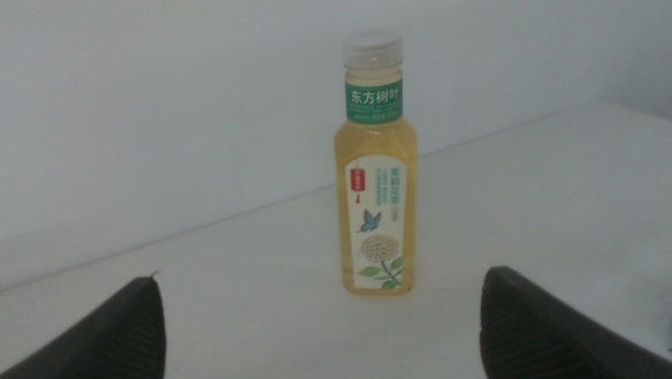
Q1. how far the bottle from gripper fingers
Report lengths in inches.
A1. around 10.2 in

